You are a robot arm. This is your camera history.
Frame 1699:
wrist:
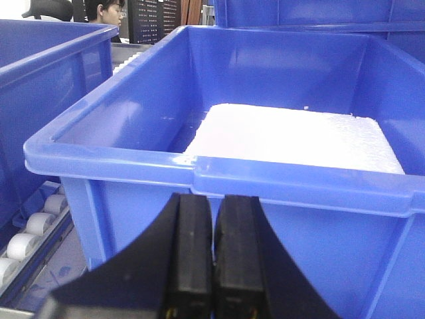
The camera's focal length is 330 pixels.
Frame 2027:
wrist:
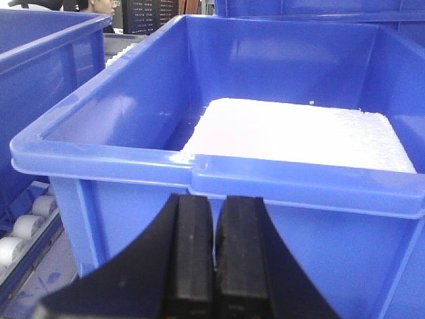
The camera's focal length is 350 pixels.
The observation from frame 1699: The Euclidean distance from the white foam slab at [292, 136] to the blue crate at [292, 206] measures 9.4 in.
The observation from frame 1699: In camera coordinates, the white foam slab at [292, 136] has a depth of 16.9 in.
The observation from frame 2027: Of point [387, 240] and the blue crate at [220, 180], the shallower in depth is the blue crate at [220, 180].
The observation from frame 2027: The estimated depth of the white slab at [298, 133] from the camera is 16.9 in.
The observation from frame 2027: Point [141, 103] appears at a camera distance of 15.4 in.
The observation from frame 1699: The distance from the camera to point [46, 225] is 15.2 in.
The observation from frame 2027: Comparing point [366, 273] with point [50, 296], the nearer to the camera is point [50, 296].
